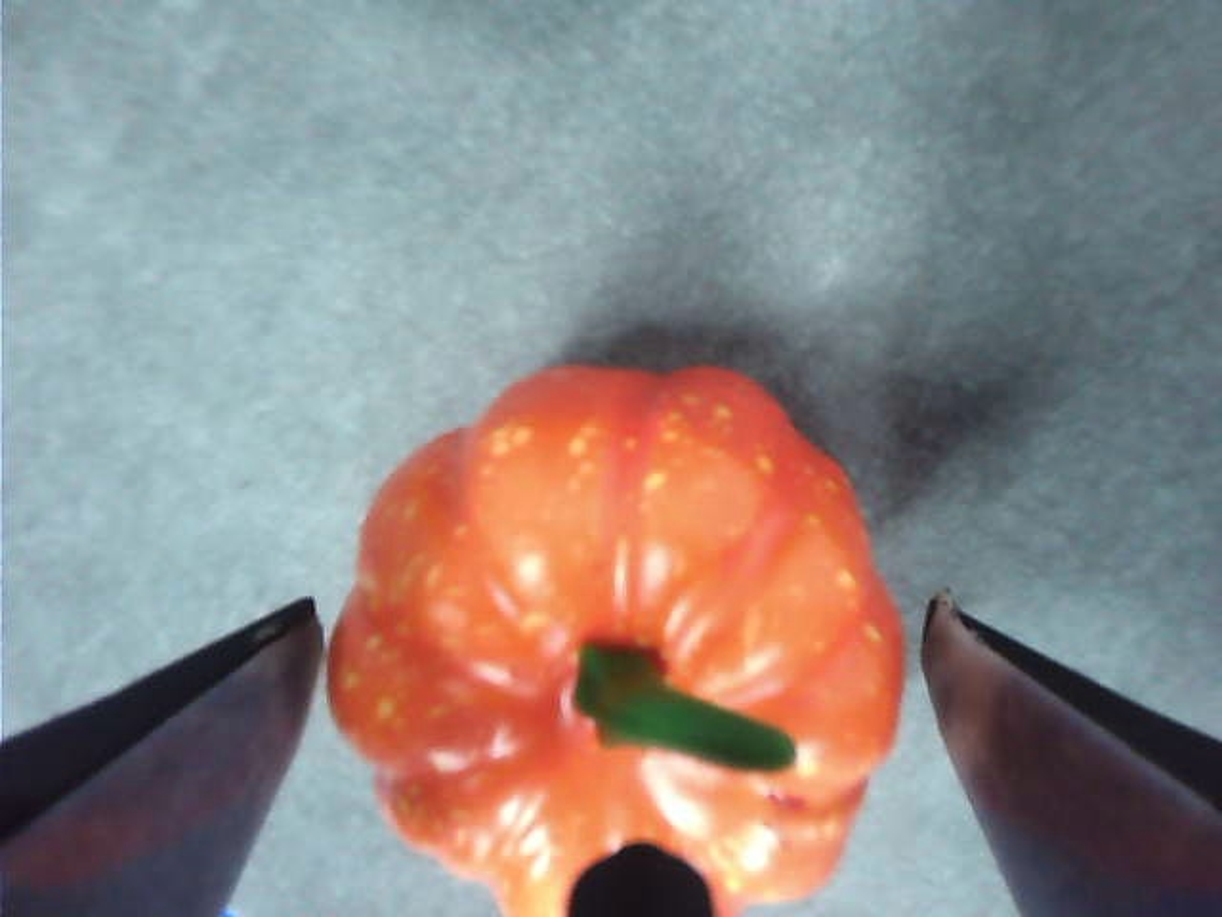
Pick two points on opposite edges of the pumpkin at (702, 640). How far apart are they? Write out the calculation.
Real size ≈ 7.0 cm
Endpoints: (333, 640), (902, 640)
Size in pixels = 902 - 333 = 569 px
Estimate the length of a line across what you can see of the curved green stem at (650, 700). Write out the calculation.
Real size ≈ 2.0 cm
Endpoints: (575, 687), (766, 722)
Size in pixels = √((766 - 575)² + (722 - 687)²) = 194 px
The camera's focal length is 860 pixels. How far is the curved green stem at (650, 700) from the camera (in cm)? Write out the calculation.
Distance = focal length · real size / size in pixels = 860 · 2.0 / 194 = 8.9 cm
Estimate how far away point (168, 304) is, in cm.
16.0
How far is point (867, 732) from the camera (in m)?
0.099
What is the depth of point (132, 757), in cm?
8.6
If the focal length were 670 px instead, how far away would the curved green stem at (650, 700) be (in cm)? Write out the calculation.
Distance = focal length · real size / size in pixels = 670 · 2.0 / 194 = 6.9 cm
